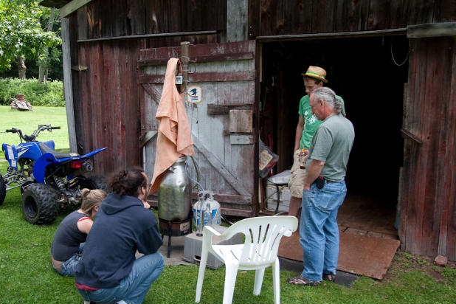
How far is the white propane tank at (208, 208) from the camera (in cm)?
475.0
